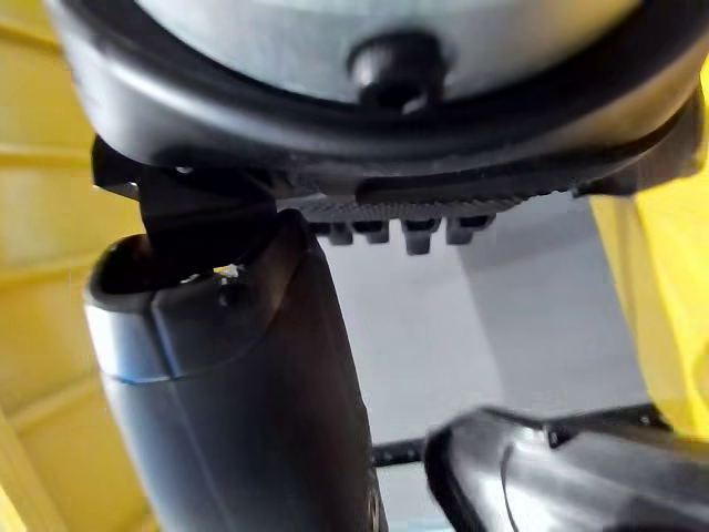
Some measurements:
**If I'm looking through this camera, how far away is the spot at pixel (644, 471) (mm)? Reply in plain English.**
In camera coordinates, the spot at pixel (644, 471) has a depth of 83 mm.

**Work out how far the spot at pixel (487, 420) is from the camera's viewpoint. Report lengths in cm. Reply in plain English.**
Relative to the camera, the spot at pixel (487, 420) sits at a depth of 12.7 cm.

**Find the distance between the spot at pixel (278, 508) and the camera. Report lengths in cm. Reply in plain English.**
The z-distance from the camera to the spot at pixel (278, 508) is 6.9 cm.

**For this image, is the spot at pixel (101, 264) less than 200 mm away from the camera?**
Yes.

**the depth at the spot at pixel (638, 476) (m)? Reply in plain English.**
Measured from the camera, the spot at pixel (638, 476) is 0.084 m away.

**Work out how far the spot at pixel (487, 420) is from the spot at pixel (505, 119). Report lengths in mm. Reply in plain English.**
From the spot at pixel (487, 420) to the spot at pixel (505, 119) it is 111 mm.

